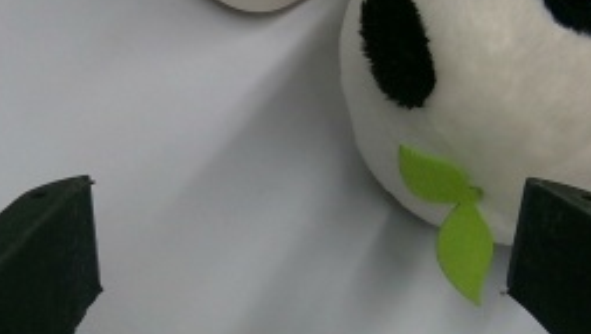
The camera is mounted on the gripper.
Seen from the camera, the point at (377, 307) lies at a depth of 0.203 m.
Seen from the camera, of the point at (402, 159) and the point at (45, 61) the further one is the point at (45, 61).
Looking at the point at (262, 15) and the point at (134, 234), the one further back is the point at (262, 15).
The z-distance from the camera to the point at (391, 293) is 0.208 m.
